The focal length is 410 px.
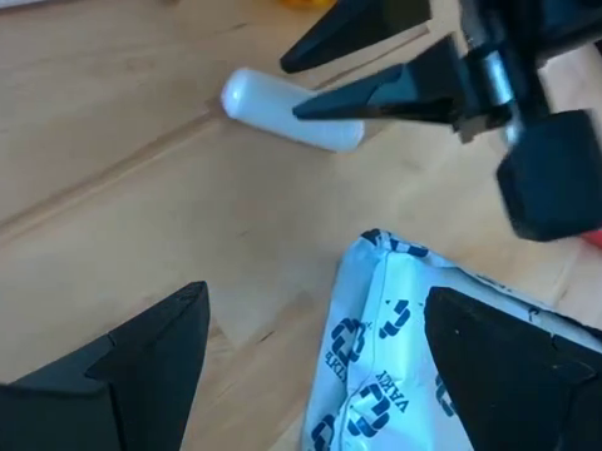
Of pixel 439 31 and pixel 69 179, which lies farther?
pixel 439 31

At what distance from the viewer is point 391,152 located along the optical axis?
293mm

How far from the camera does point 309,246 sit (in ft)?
0.772

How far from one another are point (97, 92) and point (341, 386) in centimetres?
19.7

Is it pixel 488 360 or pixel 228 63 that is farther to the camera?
pixel 228 63

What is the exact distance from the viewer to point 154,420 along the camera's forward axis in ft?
0.228

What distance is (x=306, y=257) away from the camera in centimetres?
23.2

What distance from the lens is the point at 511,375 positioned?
7.4 centimetres

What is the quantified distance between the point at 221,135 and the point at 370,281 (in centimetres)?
11.7

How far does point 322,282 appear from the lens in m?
0.233

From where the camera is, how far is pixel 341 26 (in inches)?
7.54

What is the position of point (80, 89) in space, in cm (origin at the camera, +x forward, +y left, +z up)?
(19.6, 10.9, 6.8)

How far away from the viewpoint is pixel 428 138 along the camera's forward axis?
0.319 m

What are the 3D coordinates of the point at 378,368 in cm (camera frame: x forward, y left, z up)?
(20.2, -3.8, -7.1)

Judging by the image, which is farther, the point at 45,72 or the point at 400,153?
the point at 400,153

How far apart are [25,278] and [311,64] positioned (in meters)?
0.168

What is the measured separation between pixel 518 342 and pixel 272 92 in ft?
0.586

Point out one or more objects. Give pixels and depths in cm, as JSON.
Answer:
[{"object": "spotted pouch", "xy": [403, 363], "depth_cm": 19.2}]
